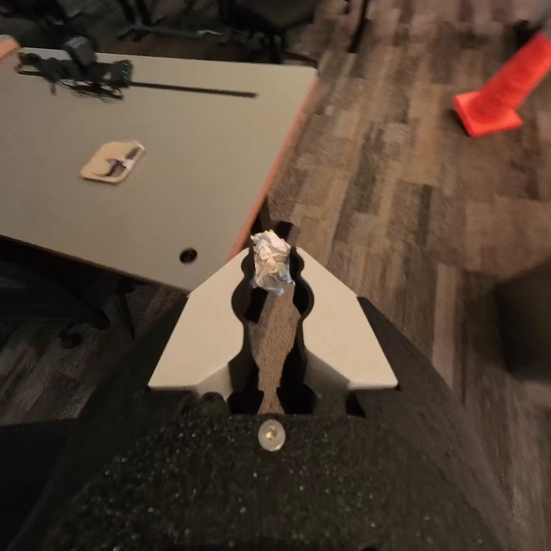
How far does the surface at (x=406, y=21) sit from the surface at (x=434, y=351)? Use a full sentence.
The surface at (x=406, y=21) lies at a distance from the surface at (x=434, y=351) of about 291.5 centimeters.

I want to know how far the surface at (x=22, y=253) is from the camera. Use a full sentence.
The surface at (x=22, y=253) is at a depth of 51.5 centimeters.

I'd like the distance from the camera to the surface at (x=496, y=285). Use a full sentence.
The scene depth at the surface at (x=496, y=285) is 101.4 centimeters.

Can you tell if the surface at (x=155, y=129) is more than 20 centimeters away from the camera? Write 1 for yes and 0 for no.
1

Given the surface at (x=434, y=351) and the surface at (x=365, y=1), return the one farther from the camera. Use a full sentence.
Ranking the surface at (x=434, y=351) and the surface at (x=365, y=1) by depth, the farther comes out as the surface at (x=365, y=1).

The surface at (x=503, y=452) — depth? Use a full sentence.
From the viewpoint of this photo, the surface at (x=503, y=452) is 77.9 centimeters away.

